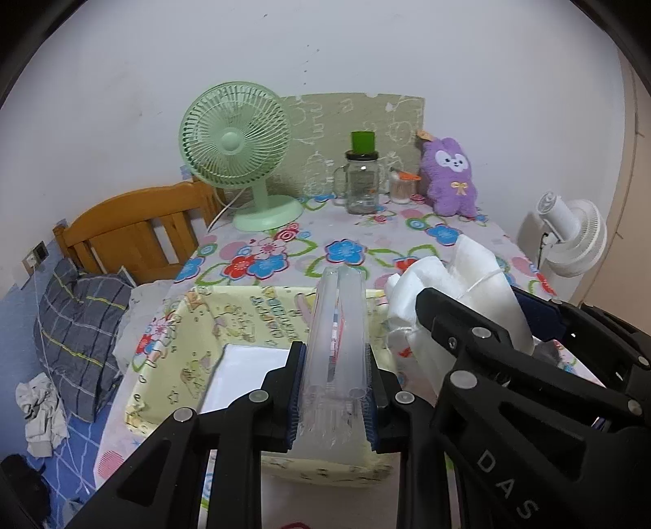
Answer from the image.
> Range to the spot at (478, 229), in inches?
19.3 inches
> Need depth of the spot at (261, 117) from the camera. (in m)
0.348 meters
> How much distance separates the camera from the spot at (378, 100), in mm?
495 millimeters
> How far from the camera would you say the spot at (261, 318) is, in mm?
248 millimeters
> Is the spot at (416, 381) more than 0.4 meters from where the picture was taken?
nope
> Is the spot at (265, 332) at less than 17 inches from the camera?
yep
